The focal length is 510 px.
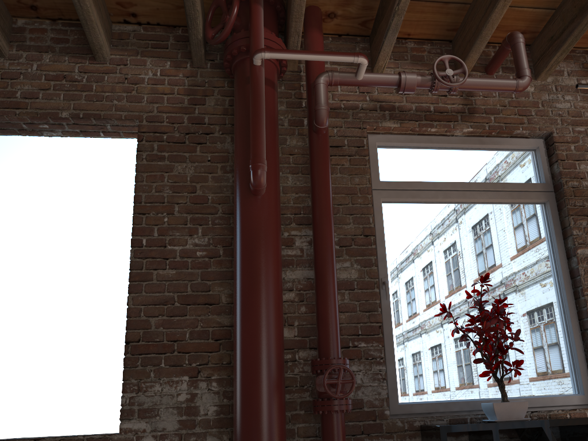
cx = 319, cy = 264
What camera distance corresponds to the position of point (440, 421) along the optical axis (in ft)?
9.17

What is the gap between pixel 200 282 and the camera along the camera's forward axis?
2.84m

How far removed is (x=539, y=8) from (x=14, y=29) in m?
3.33

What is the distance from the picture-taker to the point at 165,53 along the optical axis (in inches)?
127

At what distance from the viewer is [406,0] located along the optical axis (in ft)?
9.29

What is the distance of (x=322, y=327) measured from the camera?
2615 mm

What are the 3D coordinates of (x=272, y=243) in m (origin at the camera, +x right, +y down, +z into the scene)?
(-0.25, -0.11, 2.65)

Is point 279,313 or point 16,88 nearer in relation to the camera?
point 279,313

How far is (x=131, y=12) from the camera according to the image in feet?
10.3

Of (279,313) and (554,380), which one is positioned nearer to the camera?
(279,313)

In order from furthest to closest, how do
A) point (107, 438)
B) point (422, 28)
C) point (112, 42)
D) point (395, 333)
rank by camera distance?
1. point (422, 28)
2. point (112, 42)
3. point (395, 333)
4. point (107, 438)

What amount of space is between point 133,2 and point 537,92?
271 cm

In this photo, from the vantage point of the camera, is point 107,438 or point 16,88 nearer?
point 107,438

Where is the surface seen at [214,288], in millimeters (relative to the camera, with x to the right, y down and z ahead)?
(-586, 136, 2837)

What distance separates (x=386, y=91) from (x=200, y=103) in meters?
1.21

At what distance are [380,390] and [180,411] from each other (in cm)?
108

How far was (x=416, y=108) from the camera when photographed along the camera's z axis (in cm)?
335

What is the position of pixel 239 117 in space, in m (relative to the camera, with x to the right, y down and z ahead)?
(-0.45, -0.83, 2.86)

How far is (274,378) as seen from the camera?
96.9 inches

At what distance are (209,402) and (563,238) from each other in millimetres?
2447

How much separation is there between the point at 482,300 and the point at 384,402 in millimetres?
911

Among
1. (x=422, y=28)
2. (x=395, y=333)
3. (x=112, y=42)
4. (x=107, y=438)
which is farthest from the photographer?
(x=422, y=28)

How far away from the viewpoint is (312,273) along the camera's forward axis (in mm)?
2937
